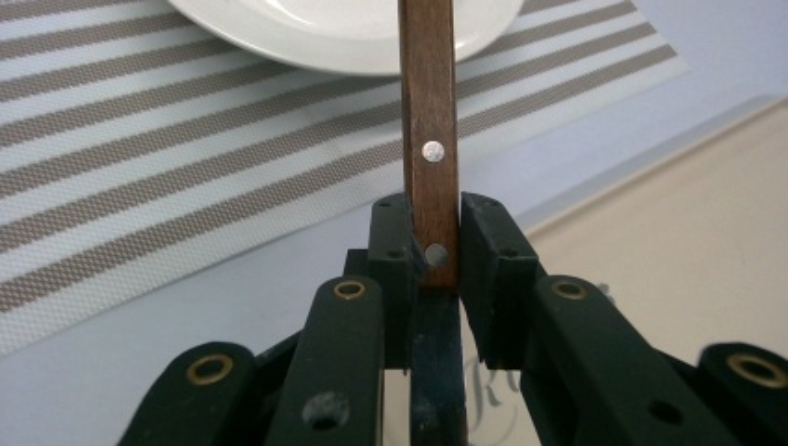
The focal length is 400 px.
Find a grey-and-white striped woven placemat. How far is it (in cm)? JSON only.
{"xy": [186, 147], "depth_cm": 18.1}
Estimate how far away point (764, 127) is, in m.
0.271
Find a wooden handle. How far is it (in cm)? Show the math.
Pixel: (435, 51)
Opposite edges: (405, 145), (457, 144)
Size in pixels = √((457 - 405)² + (145 - 144)²) = 52 px
Real size ≈ 1.3 cm
Distance = focal length × real size / size in pixels = 400 × 1.3 / 52 = 10.0 cm
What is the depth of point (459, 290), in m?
0.098
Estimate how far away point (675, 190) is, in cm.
23.2
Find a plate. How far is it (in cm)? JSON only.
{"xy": [324, 39], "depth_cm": 18.8}
